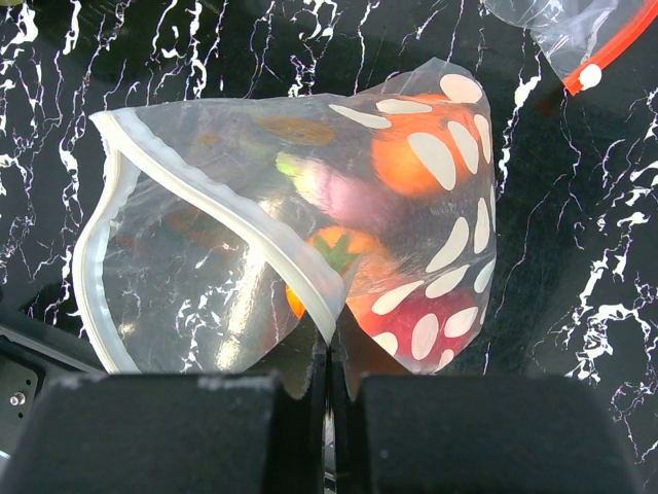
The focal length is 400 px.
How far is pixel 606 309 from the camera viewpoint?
331 mm

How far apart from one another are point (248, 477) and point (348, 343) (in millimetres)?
67

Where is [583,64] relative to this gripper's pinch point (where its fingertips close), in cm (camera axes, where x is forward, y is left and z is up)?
(14.1, -18.5, 15.6)

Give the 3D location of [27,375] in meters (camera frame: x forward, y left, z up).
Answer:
(0.425, 0.327, -0.132)

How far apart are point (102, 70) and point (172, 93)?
7.9 cm

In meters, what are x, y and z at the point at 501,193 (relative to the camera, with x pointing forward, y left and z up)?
(0.338, -0.142, 0.048)

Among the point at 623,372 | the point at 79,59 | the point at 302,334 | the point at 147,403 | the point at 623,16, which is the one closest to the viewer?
the point at 147,403

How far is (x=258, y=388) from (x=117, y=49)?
1.497ft

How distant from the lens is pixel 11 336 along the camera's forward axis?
431 mm

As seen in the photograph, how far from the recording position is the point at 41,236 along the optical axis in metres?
0.420

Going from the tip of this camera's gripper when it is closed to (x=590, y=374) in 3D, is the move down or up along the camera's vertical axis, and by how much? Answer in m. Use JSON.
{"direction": "down", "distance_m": 0.084}

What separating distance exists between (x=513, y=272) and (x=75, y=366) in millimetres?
449

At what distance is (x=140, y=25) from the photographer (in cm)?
38.1

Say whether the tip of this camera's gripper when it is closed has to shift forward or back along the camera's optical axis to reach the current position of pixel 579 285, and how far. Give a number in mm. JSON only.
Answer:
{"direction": "forward", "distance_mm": 184}

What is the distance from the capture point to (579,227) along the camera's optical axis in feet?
1.081

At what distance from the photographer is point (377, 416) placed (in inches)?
1.28

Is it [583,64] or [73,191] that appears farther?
[73,191]

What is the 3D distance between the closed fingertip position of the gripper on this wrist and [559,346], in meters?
0.279

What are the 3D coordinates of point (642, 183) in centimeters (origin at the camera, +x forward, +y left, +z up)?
(31.9, -24.8, 5.4)

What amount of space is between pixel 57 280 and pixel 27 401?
13.7 centimetres

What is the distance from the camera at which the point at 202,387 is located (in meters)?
0.034

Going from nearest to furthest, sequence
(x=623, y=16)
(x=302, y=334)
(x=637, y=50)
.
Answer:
1. (x=302, y=334)
2. (x=623, y=16)
3. (x=637, y=50)

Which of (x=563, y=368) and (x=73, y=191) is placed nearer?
(x=563, y=368)

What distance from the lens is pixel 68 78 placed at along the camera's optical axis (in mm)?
399

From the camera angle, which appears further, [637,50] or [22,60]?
[22,60]

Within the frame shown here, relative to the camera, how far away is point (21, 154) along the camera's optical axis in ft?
1.364

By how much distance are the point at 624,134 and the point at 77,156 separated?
500 mm
